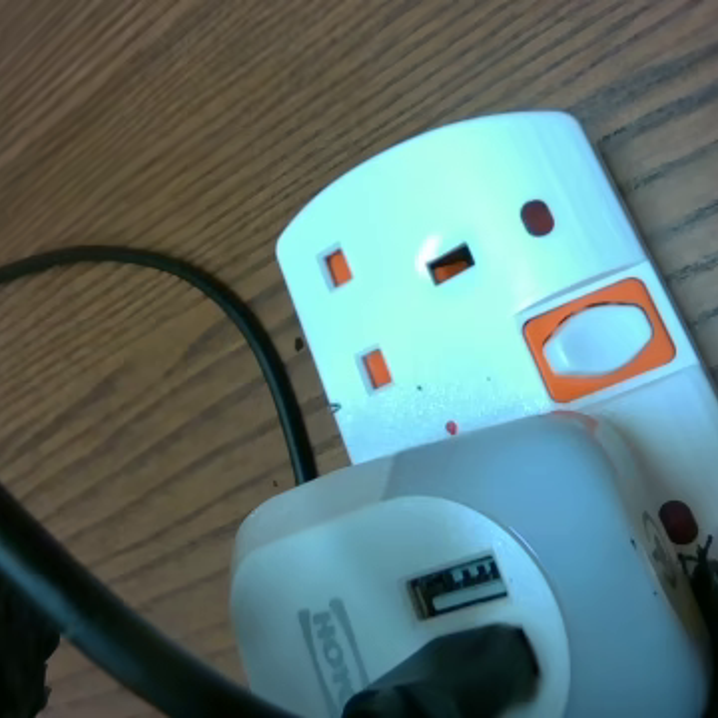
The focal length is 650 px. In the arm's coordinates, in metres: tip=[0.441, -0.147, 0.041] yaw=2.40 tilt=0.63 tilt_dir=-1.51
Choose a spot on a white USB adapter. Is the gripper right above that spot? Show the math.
White USB adapter: pixel (399, 569)
Spot straight below the gripper: (371, 593)
Offset right in the image ≈ 0.007 m
Offset up in the image ≈ 0.007 m
Image right, in the arm's axes = (cos(yaw), sin(yaw)) = (cos(2.40), sin(2.40)) = (-0.737, 0.675)
Image up, in the arm's axes = (-sin(yaw), cos(yaw)) = (-0.675, -0.737)
Move = offset right × image right + offset up × image up = 0.007 × (-0.737, 0.675) + 0.007 × (-0.675, -0.737) = (-0.010, 0.000) m
Goal = tip + move = (0.441, -0.147) + (-0.010, 0.000) = (0.431, -0.147) m
Length of the move = √((-0.010)² + 0.000²) = 0.010 m
Lined up (within 0.02 m)? 0.010 < 0.02, so yes
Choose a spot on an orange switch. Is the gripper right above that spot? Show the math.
Orange switch: pixel (599, 340)
Spot straight below the gripper: (371, 593)
Offset right in the image ≈ 0.028 m
Offset up in the image ≈ 0.038 m
Image right, in the arm's axes = (cos(yaw), sin(yaw)) = (cos(2.40), sin(2.40)) = (-0.737, 0.675)
Image up, in the arm's axes = (-sin(yaw), cos(yaw)) = (-0.675, -0.737)
Move = offset right × image right + offset up × image up = 0.028 × (-0.737, 0.675) + 0.038 × (-0.675, -0.737) = (-0.046, -0.009) m
Goal = tip + move = (0.441, -0.147) + (-0.046, -0.009) = (0.395, -0.156) m
Length of the move = √((-0.046)² + (-0.009)²) = 0.047 m
Lined up (within 0.02 m)? 0.047 ≥ 0.02, so no
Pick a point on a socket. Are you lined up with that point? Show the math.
Socket: pixel (459, 222)
Spot straight below the gripper: (371, 593)
Offset right in the image ≈ 0.003 m
Offset up in the image ≈ 0.059 m
Image right, in the arm's axes = (cos(yaw), sin(yaw)) = (cos(2.40), sin(2.40)) = (-0.737, 0.675)
Image up, in the arm's axes = (-sin(yaw), cos(yaw)) = (-0.675, -0.737)
Move = offset right × image right + offset up × image up = 0.003 × (-0.737, 0.675) + 0.059 × (-0.675, -0.737) = (-0.042, -0.041) m
Goal = tip + move = (0.441, -0.147) + (-0.042, -0.041) = (0.399, -0.188) m
Length of the move = √((-0.042)² + (-0.041)²) = 0.059 m
Lined up (within 0.02 m)? 0.059 ≥ 0.02, so no
